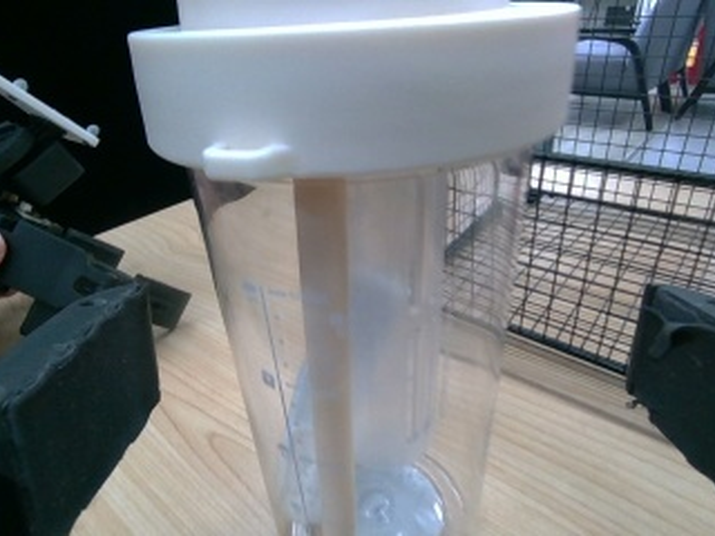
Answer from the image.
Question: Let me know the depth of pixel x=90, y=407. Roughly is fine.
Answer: 3 inches

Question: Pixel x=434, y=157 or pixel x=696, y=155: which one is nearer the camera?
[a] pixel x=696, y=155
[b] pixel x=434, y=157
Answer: b

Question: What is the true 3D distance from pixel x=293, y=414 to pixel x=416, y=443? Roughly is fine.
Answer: 1 inch

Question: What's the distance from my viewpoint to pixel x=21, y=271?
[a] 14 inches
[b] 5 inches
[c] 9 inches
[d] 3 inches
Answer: c

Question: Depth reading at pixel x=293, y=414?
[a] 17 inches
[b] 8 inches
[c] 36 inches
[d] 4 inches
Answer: d

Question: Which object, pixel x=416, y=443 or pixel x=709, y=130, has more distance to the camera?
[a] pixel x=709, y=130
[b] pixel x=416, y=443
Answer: a

